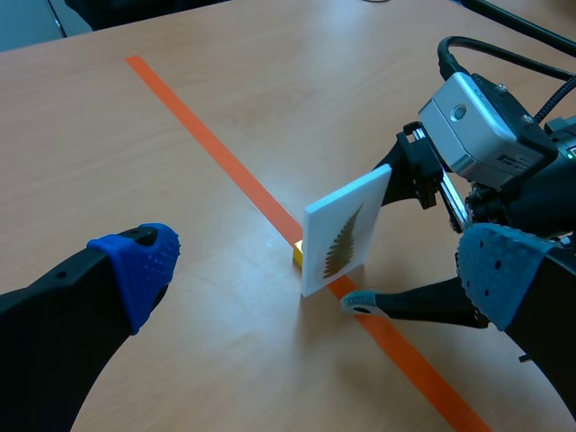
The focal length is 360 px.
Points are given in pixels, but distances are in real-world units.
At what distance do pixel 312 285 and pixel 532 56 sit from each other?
0.514m

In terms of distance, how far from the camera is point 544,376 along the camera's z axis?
0.823 ft

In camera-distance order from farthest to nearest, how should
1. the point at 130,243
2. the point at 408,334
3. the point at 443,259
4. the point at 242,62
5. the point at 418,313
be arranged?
the point at 242,62
the point at 443,259
the point at 408,334
the point at 418,313
the point at 130,243

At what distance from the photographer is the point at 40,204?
1.019 feet

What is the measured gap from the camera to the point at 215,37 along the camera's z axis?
1.572ft

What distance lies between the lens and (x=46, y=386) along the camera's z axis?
0.067 meters

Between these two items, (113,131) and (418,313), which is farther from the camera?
(113,131)

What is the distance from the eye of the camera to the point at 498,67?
0.513 metres

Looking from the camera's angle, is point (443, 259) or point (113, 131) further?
point (113, 131)

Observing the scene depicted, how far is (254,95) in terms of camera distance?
41.3 centimetres

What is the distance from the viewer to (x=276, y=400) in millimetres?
233

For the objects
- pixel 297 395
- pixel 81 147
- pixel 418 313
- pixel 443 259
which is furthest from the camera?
pixel 81 147

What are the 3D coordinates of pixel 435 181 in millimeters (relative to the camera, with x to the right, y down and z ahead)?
(86, -25, 211)

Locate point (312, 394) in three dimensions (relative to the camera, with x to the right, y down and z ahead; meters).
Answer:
(0.015, 0.115, 0.236)

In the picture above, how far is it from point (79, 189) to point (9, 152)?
0.305 feet

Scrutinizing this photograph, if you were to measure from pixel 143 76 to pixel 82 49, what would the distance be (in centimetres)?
10.4

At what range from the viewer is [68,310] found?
7.1 cm

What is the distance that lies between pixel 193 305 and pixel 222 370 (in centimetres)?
5.3

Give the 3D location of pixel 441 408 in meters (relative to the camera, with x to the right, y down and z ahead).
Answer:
(0.101, 0.125, 0.236)

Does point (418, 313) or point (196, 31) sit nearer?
point (418, 313)

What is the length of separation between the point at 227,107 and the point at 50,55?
0.818ft

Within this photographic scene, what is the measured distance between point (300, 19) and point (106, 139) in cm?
33.4

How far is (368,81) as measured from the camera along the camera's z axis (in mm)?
440
